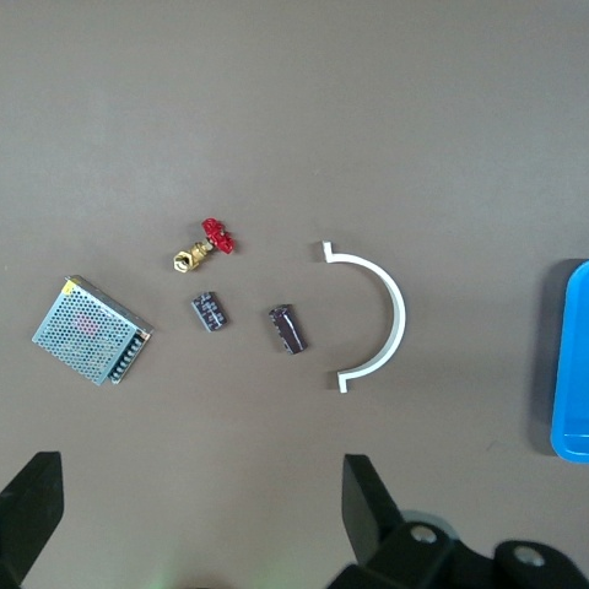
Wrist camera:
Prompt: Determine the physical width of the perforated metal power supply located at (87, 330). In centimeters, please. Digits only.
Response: 12.4

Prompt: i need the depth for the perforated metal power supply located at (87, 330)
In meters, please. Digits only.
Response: 0.619

